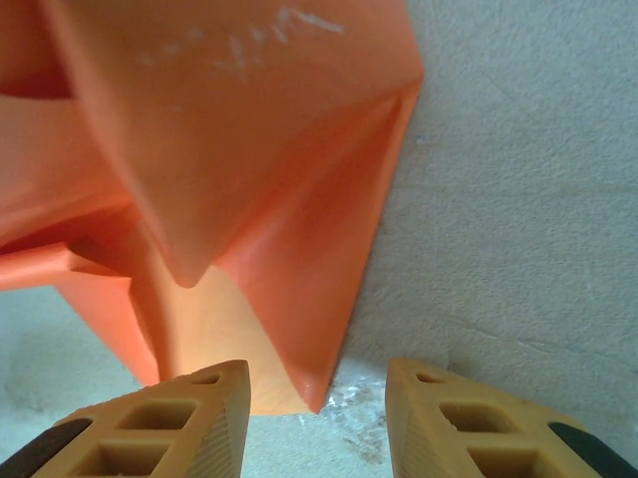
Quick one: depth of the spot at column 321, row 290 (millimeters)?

Approximately 99 mm.

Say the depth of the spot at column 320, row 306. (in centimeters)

Approximately 10.0 cm.

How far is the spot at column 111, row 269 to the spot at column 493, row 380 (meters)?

Approximately 0.107 m.

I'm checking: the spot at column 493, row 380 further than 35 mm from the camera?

Yes.

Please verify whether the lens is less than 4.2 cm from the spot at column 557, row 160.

No.

